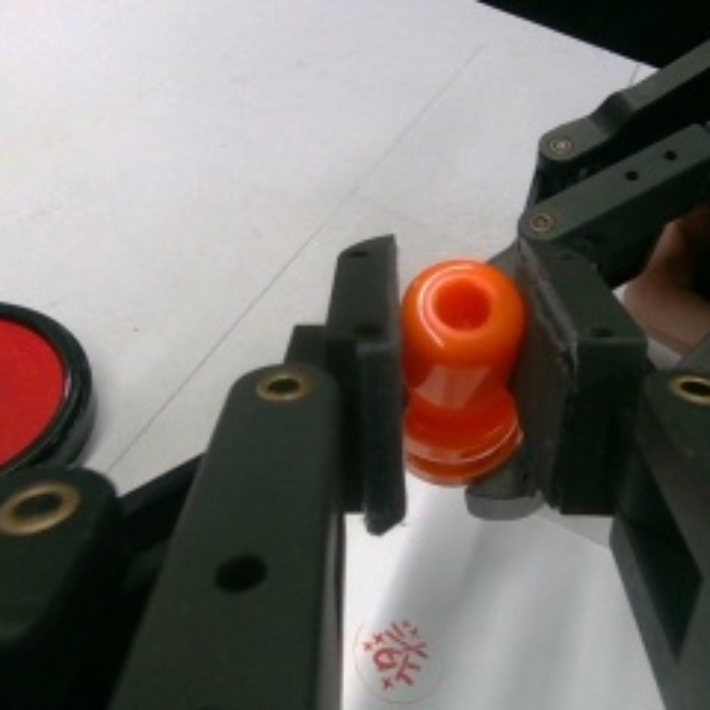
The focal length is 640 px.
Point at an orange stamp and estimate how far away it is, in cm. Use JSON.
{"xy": [460, 368], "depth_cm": 9.7}
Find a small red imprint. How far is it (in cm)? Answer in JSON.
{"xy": [397, 661], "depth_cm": 16.3}
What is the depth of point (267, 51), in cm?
33.7
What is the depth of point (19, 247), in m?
0.221
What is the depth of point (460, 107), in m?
0.342
